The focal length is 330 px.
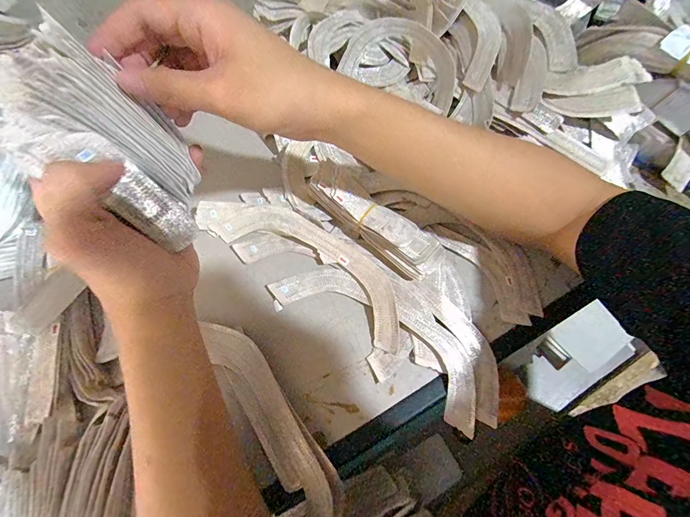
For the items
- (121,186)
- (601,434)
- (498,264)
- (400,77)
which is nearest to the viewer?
(121,186)

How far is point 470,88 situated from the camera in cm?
36.8

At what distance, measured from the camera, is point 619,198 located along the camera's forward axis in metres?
0.26

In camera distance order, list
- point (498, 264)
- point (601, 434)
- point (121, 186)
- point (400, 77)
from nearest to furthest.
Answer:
1. point (121, 186)
2. point (601, 434)
3. point (498, 264)
4. point (400, 77)

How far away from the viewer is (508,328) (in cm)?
31.1

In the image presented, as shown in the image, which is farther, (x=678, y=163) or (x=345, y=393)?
(x=678, y=163)

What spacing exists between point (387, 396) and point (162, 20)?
12.48 inches

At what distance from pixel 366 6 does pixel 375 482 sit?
1.873 feet

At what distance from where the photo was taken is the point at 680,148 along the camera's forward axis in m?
0.35

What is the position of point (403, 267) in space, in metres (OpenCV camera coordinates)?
(0.056, 0.009, 0.315)

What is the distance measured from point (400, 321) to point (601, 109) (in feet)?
0.98

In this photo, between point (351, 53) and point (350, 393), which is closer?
point (350, 393)

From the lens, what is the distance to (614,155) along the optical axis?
0.35 meters

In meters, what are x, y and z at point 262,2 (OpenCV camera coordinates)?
(-0.101, -0.312, 0.397)

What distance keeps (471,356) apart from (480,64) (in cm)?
31.5

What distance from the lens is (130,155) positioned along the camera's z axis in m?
0.20

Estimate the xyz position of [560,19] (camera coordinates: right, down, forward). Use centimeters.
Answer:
(23.4, -25.9, 35.3)

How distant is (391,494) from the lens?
330mm

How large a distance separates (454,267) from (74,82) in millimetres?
316

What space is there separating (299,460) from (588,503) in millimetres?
205

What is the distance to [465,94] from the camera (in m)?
0.37

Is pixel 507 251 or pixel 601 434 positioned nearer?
pixel 601 434

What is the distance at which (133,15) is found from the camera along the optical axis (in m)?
0.19
